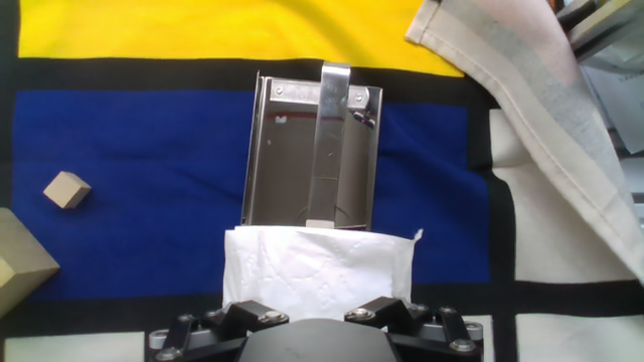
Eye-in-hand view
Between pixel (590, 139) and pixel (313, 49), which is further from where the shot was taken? Comparing how far pixel (313, 49) and pixel (590, 139) are from the camera, the farther is pixel (313, 49).
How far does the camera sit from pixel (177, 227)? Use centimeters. Pixel (177, 227) is at a depth of 34.9 cm.
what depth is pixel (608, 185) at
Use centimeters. The camera sees pixel (608, 185) at a depth of 32.5 cm.
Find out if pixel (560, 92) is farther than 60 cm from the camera No
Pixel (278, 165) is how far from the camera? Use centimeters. The estimated depth of pixel (278, 165) from the camera is 35.9 cm.
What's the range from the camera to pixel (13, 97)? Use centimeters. Pixel (13, 97) lies at roughly 34.9 cm from the camera.
